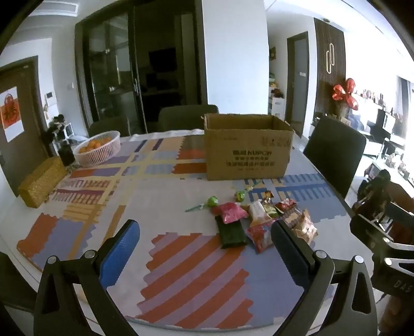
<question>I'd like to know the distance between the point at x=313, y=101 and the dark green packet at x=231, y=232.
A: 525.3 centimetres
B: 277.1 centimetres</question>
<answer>B</answer>
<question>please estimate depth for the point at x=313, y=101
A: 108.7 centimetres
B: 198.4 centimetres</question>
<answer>B</answer>
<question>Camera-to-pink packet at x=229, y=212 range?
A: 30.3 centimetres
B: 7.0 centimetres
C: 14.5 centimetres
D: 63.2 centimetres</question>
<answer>A</answer>
